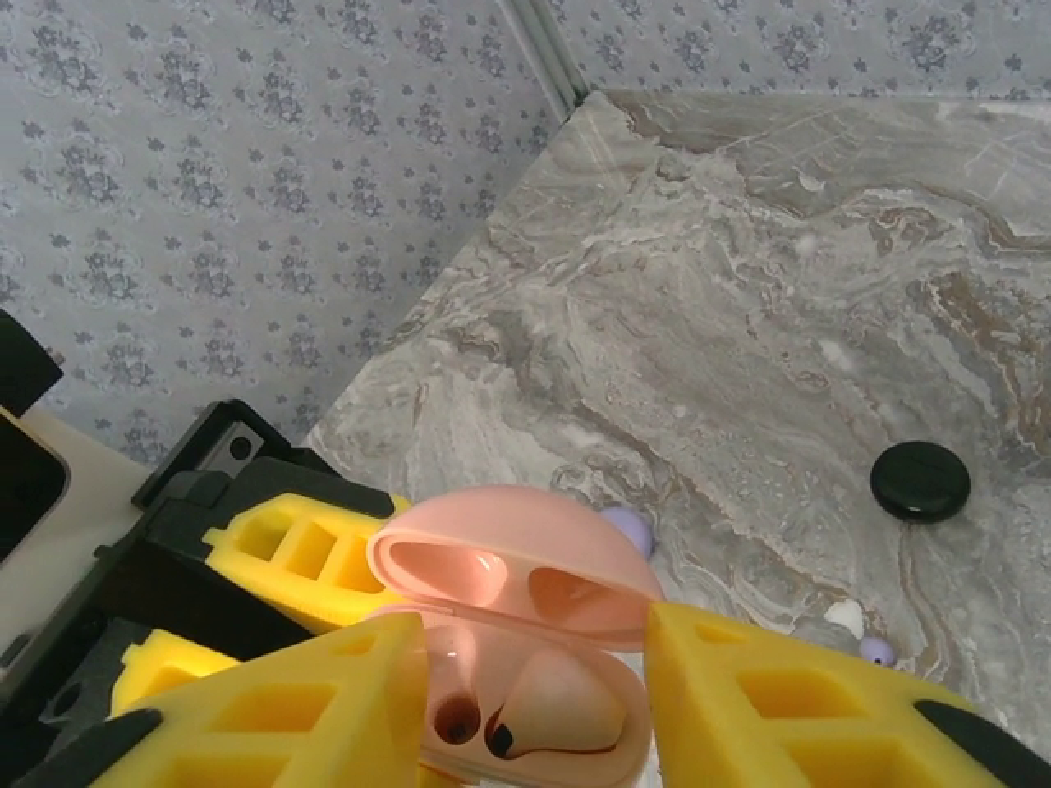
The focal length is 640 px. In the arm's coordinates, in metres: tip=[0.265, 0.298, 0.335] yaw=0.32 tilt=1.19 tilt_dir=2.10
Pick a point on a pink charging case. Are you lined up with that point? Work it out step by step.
Pink charging case: at (523, 583)
Spot straight below the gripper: (544, 643)
Offset right in the image ≈ -0.001 m
Offset up in the image ≈ 0.008 m
Image right, in the arm's axes = (cos(yaw), sin(yaw)) = (cos(0.32), sin(0.32)) = (0.949, 0.315)
Image up, in the arm's axes = (-sin(yaw), cos(yaw)) = (-0.315, 0.949)
Move = offset right × image right + offset up × image up = -0.001 × (0.949, 0.315) + 0.008 × (-0.315, 0.949) = (-0.003, 0.007) m
New position = tip + move = (0.265, 0.298) + (-0.003, 0.007) = (0.262, 0.305) m
Length of the move = √((-0.003)² + 0.007²) = 0.008 m
Lined up (within 0.02 m)? 0.008 < 0.02, so yes
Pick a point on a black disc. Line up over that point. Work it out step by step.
Black disc: at (922, 483)
Spot straight below the gripper: (544, 643)
Offset right in the image ≈ 0.096 m
Offset up in the image ≈ 0.154 m
Image right, in the arm's axes = (cos(yaw), sin(yaw)) = (cos(0.32), sin(0.32)) = (0.949, 0.315)
Image up, in the arm's axes = (-sin(yaw), cos(yaw)) = (-0.315, 0.949)
Move = offset right × image right + offset up × image up = 0.096 × (0.949, 0.315) + 0.154 × (-0.315, 0.949) = (0.043, 0.176) m
New position = tip + move = (0.265, 0.298) + (0.043, 0.176) = (0.308, 0.474) m
Length of the move = √(0.043² + 0.176²) = 0.181 m
Lined up before moving (within 0.02 m)? 0.181 ≥ 0.02, so no
